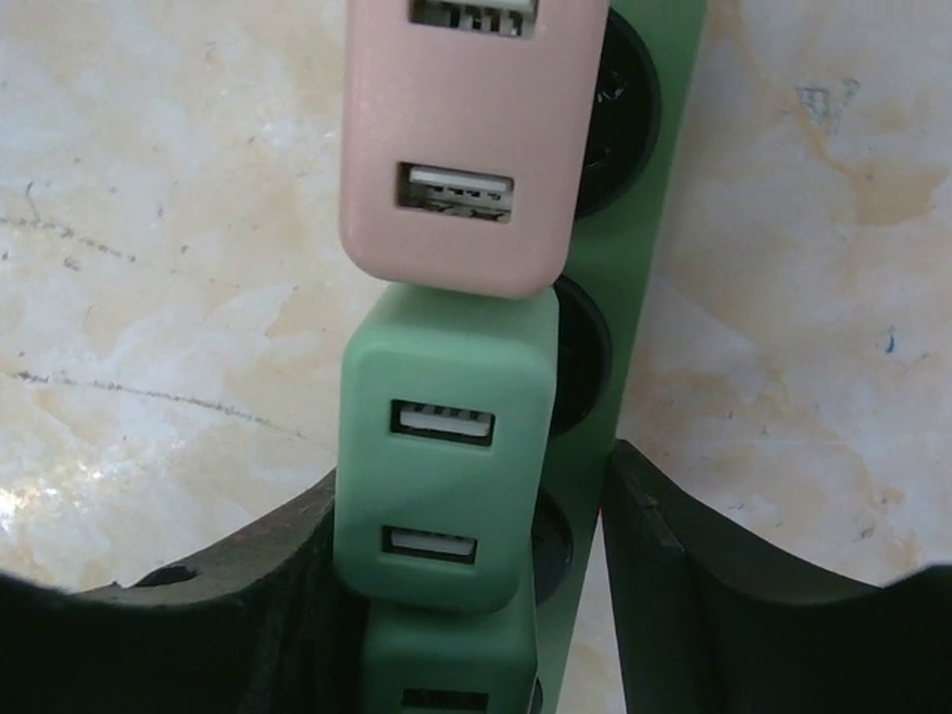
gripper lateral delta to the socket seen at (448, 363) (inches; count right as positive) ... -0.2
